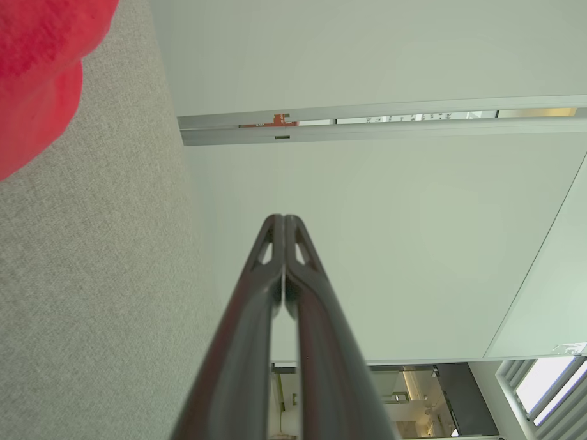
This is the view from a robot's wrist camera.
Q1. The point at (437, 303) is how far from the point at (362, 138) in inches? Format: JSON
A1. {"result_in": 26.0}

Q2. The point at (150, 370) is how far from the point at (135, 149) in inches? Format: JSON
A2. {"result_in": 8.1}

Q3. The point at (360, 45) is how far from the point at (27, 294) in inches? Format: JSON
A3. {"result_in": 26.7}

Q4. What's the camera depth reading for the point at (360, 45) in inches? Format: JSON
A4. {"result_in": 24.8}

